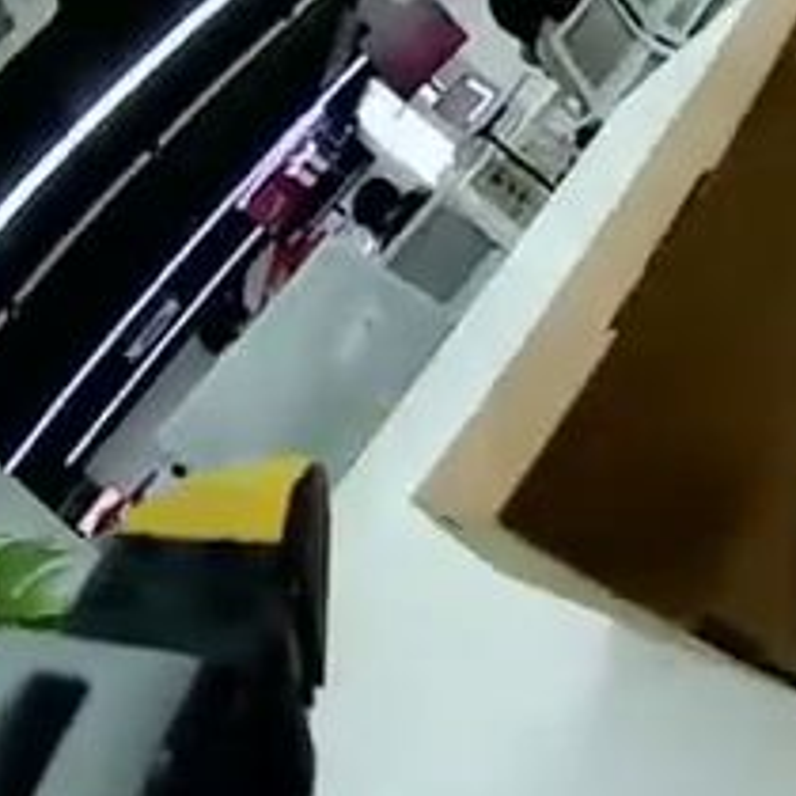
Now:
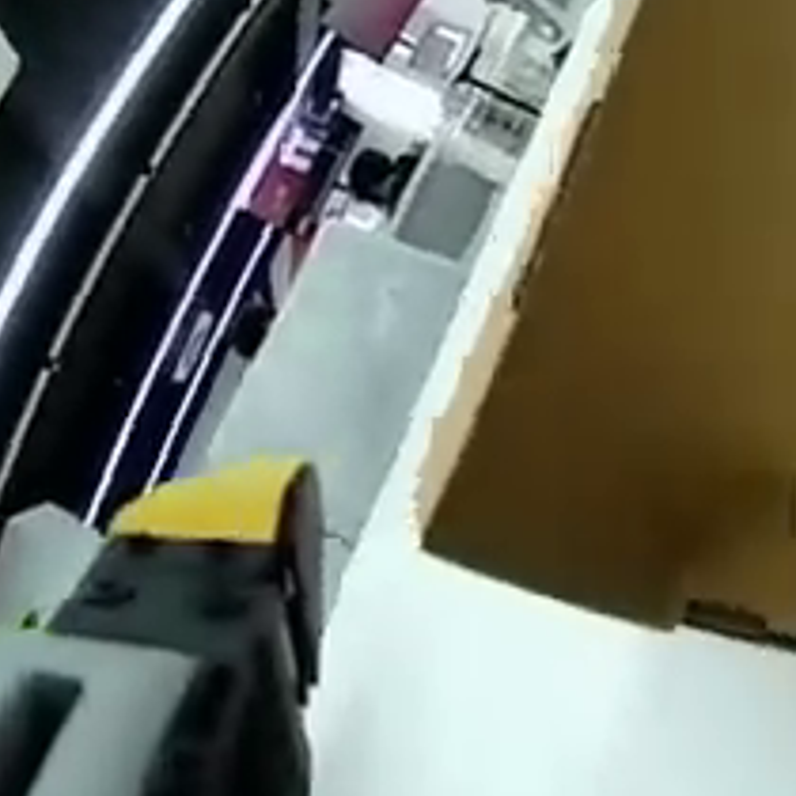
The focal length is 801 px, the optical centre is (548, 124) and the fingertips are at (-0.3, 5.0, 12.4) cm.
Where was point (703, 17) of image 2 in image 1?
out of view
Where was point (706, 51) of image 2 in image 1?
out of view
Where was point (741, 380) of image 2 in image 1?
[768, 428]
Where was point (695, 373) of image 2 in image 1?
[731, 430]
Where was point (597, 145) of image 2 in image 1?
[698, 208]
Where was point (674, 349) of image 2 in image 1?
[719, 407]
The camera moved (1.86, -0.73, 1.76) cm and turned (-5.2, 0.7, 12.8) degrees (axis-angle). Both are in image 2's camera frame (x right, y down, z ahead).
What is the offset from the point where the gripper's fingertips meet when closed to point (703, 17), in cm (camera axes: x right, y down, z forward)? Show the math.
Same point in image 1: out of view, so can't triangulate
Depth by eye ≈ 15.5 cm
Right of the camera = (x − centre x) × depth ÷ focal length = (703 − 548) × 15.5 ÷ 801 = 3.0 cm
Down from the camera = (y − centre y) × depth ÷ focal length = (17 − 124) × 15.5 ÷ 801 = -2.1 cm
From the fingertips = (right, down, depth) − fingertips = (3.0, -2.1, 15.5) − (-0.3, 5.0, 12.4) = (3.3, -7.1, 3.1) cm
If I closed now, would that point be between the fingertips? no
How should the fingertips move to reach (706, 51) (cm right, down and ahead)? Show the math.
Same point in image 1: out of view, so can't triangulate
Depth by eye ≈ 15.3 cm
Right of the camera = (x − centre x) × depth ÷ focal length = (706 − 548) × 15.3 ÷ 801 = 3.0 cm
Down from the camera = (y − centre y) × depth ÷ focal length = (51 − 124) × 15.3 ÷ 801 = -1.4 cm
From the fingertips = (right, down, depth) − fingertips = (3.0, -1.4, 15.3) − (-0.3, 5.0, 12.4) = (3.3, -6.4, 2.9) cm
If I closed now, would that point be between the fingertips? no
